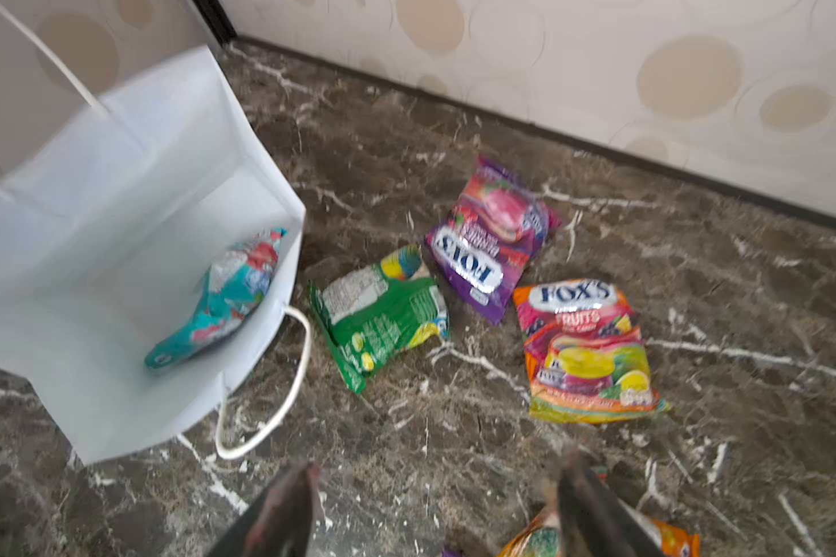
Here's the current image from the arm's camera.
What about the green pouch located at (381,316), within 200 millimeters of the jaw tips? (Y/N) N
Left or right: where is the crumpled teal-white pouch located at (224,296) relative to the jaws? left
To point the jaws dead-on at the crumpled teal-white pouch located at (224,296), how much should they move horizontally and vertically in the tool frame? 174 millimeters to the left / 77 millimeters down
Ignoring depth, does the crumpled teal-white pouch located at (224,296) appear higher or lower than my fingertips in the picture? higher
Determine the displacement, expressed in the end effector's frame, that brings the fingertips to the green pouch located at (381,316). 58 millimeters to the left / 147 millimeters down / 283 millimeters forward
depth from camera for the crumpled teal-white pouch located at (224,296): 315 millimeters
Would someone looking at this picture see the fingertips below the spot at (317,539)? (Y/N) N
